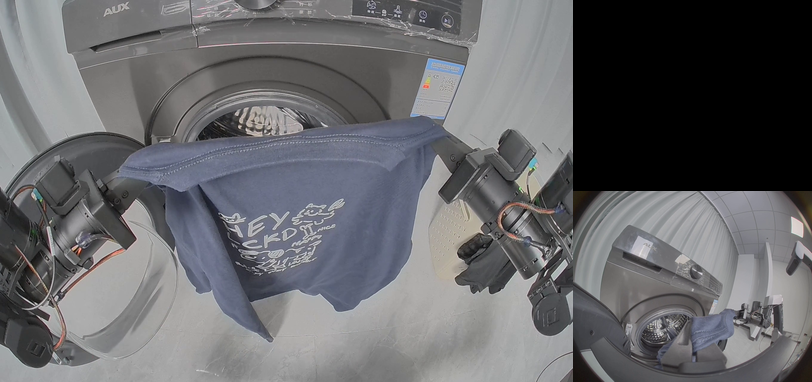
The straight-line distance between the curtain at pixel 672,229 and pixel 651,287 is 0.88 m.
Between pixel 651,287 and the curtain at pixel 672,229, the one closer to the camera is pixel 651,287.
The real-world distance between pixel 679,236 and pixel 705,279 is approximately 0.80 m.
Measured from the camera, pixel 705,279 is 0.31 m away.
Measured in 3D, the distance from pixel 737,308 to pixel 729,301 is 0.39 m.
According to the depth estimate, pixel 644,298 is 0.17 m from the camera.
